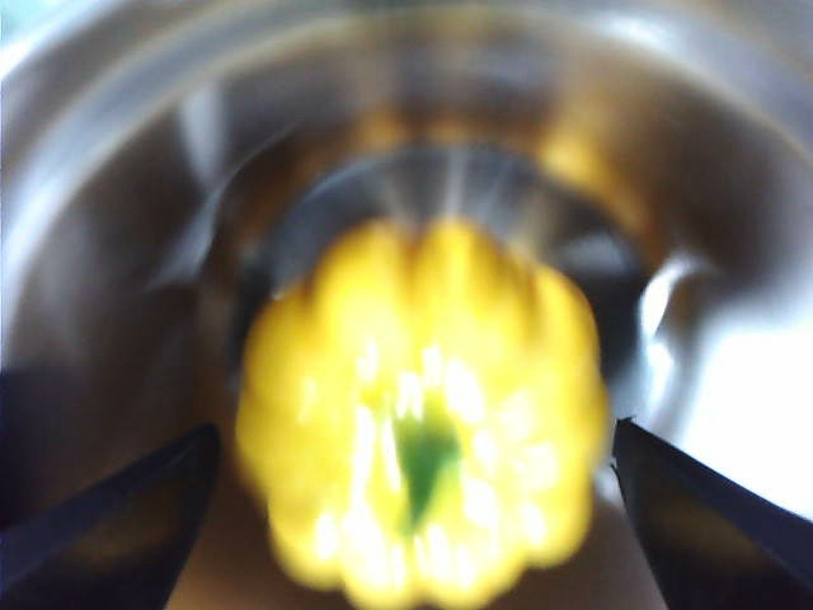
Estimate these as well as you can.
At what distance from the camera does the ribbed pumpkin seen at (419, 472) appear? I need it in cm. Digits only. 10.0
